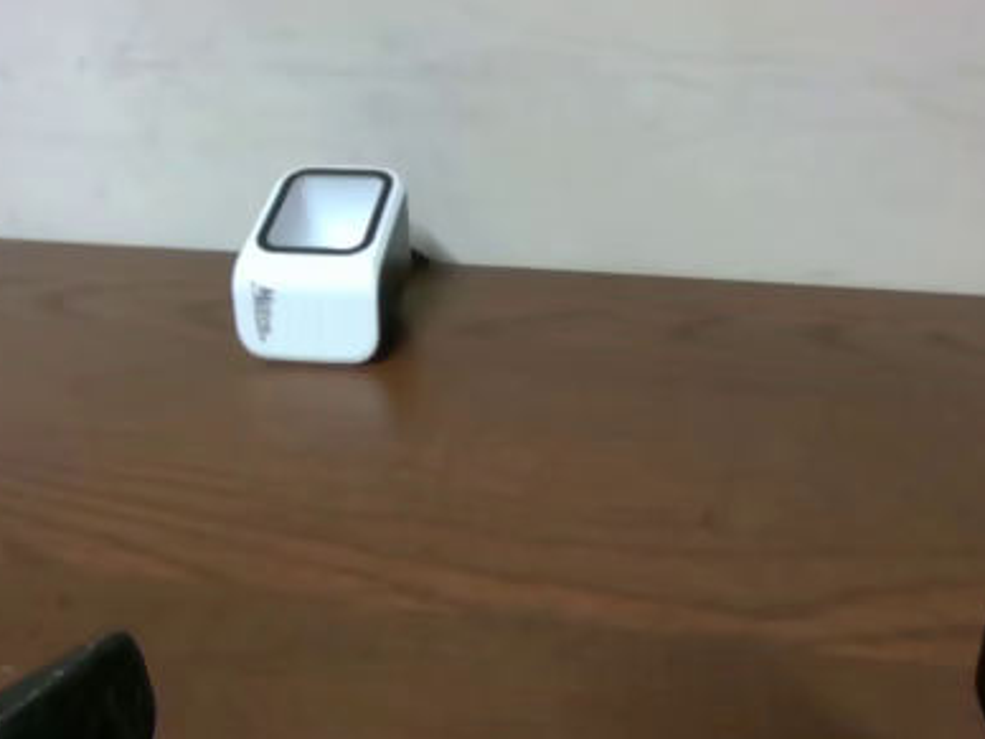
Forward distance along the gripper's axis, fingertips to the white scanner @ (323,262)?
The white scanner @ (323,262) is 15.2in ahead.
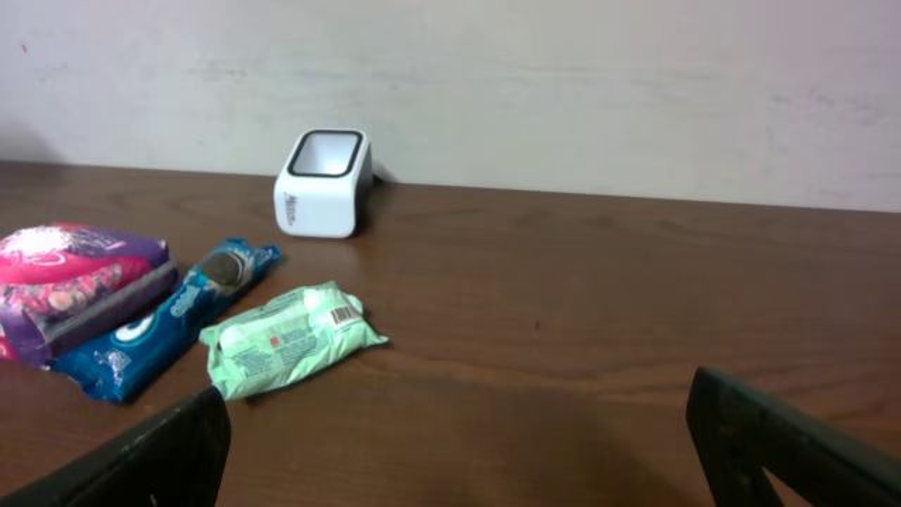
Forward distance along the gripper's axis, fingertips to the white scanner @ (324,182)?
The white scanner @ (324,182) is 15.2in ahead.
